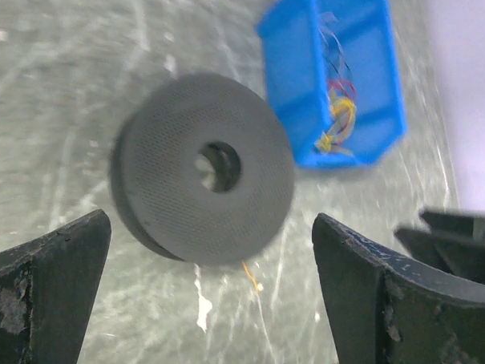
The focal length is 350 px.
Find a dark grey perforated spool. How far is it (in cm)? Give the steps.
Pixel: (214, 227)
Endpoints: (207, 74), (207, 264)
Size in pixels = 264 - 74 = 190 px
Real size ≈ 19.5 cm
Depth = focal length × real size / size in pixels = 350 × 19.5 / 190 = 35.9 cm
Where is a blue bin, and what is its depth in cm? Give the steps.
Pixel: (351, 0)
Endpoints: (266, 84), (397, 64)
Size in pixels = √((397 - 266)² + (84 - 64)²) = 133 px
Real size ≈ 17.4 cm
Depth = focal length × real size / size in pixels = 350 × 17.4 / 133 = 45.8 cm
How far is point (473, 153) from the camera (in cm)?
72.9
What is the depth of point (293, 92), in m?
0.425
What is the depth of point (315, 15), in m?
0.393
